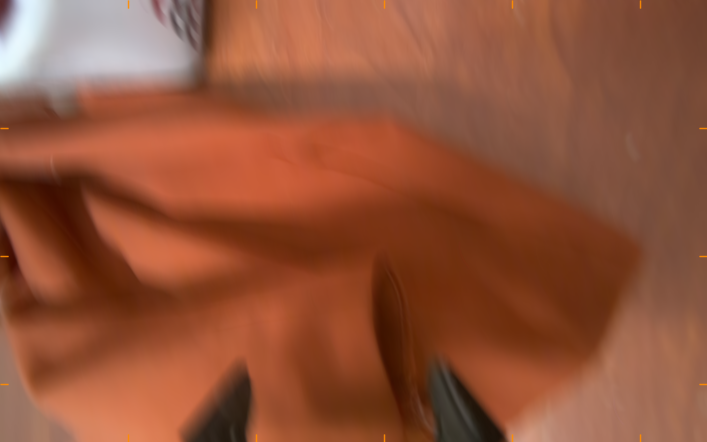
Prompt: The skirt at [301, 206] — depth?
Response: 17.7 centimetres

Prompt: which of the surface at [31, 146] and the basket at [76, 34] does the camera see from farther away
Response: The surface at [31, 146]

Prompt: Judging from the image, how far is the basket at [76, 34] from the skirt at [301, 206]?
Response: 12.0 centimetres

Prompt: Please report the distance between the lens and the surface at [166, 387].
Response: 14.6 centimetres

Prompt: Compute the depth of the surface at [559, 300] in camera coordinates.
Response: 13.8 centimetres

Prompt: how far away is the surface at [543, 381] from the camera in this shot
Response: 13.8 centimetres

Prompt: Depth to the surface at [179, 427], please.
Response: 14.4 centimetres

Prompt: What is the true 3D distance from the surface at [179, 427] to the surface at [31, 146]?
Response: 19.6 centimetres

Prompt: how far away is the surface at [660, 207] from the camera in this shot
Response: 12.6 centimetres

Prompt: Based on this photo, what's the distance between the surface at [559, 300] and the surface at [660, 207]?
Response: 5.1 centimetres

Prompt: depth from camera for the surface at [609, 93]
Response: 13.0 centimetres

